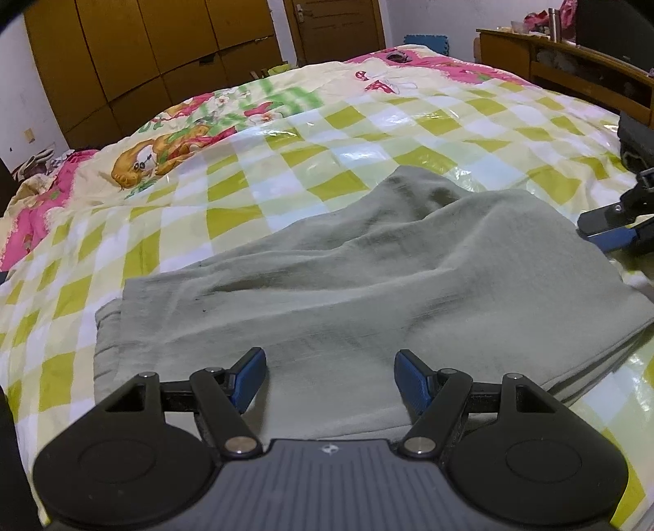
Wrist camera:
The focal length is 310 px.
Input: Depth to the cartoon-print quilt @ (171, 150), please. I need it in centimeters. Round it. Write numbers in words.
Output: Fifty-three centimetres
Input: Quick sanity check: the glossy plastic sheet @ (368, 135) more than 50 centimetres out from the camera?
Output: No
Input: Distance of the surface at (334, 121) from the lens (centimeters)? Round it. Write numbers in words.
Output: Forty-seven centimetres
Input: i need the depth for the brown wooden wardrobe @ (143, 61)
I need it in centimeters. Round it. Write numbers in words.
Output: One hundred thirty-three centimetres
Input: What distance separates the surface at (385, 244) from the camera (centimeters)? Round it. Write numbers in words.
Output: Twenty-one centimetres
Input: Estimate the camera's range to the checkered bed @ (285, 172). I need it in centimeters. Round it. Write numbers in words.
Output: Thirty-six centimetres
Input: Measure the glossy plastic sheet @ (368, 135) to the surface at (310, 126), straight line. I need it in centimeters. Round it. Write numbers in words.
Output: Twelve centimetres
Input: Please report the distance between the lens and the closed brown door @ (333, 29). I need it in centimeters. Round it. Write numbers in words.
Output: Two hundred three centimetres
